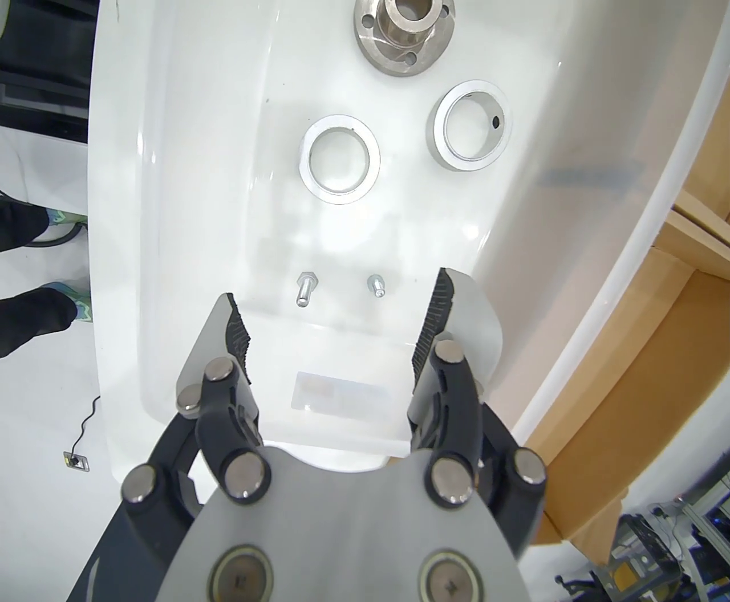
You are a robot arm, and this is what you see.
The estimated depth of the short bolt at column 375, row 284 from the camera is 200 millimeters.
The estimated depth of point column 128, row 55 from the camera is 144 millimeters.
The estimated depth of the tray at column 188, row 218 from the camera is 180 millimeters.
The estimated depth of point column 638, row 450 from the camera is 239 millimeters.
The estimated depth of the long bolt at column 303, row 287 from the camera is 191 millimeters.
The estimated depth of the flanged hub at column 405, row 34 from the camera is 135 millimeters.
